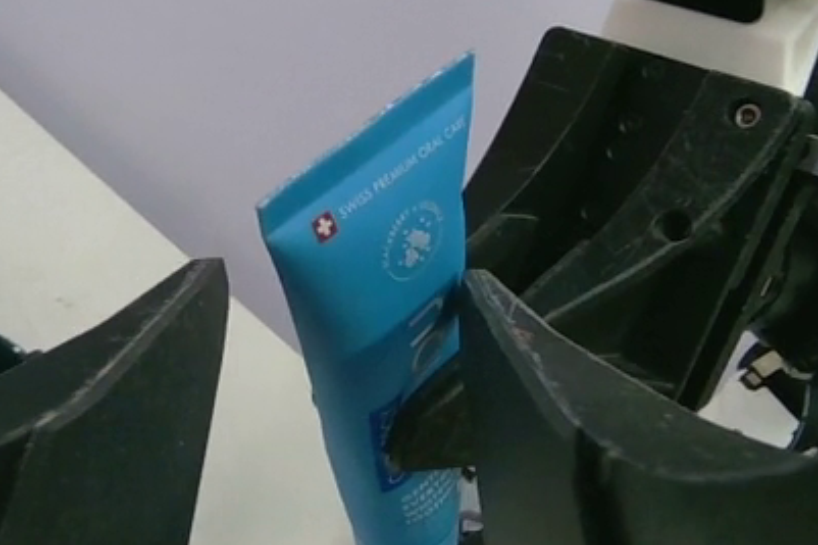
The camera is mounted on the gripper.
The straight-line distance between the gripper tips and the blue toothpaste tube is 3.0cm.
